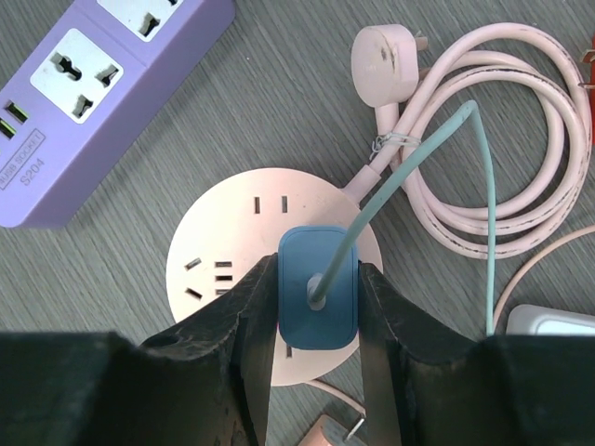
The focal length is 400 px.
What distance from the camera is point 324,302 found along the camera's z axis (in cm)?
13.3

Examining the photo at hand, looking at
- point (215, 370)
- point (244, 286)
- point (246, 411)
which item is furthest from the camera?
point (244, 286)

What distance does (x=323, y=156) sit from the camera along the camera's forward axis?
0.697ft

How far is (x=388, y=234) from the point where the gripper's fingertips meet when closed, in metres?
0.072

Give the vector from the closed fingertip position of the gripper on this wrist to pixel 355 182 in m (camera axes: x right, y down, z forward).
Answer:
(0.020, -0.037, 0.044)

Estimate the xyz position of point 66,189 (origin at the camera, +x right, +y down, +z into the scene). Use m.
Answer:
(-0.114, -0.017, 0.207)

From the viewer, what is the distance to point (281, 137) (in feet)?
0.706

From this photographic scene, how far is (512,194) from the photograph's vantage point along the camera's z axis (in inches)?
7.94

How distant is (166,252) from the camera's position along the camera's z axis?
0.221 metres

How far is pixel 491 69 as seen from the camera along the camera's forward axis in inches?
7.48

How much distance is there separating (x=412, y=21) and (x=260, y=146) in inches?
4.09

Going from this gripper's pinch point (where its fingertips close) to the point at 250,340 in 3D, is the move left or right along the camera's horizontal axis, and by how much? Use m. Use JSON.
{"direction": "left", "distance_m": 0.019}

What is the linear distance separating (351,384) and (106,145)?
0.574ft

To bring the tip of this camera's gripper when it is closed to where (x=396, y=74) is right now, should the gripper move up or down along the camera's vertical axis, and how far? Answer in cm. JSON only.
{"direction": "up", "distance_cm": 8.4}

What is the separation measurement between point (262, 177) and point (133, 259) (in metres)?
0.091

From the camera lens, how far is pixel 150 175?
8.78 inches

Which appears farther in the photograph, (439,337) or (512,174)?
(512,174)

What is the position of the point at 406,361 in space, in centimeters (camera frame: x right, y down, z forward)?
(1.7, 2.1, 6.0)

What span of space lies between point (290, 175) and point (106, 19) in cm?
11.4

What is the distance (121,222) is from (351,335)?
151 millimetres

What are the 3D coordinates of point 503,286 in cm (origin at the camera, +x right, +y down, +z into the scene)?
(10.7, 3.3, 20.2)

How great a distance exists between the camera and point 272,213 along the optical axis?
186mm

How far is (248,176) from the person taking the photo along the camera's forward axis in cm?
18.7

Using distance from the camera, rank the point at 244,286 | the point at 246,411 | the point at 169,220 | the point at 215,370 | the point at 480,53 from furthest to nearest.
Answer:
the point at 169,220 → the point at 480,53 → the point at 244,286 → the point at 246,411 → the point at 215,370

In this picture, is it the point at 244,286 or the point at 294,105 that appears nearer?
the point at 244,286

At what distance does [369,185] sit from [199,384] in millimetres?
150
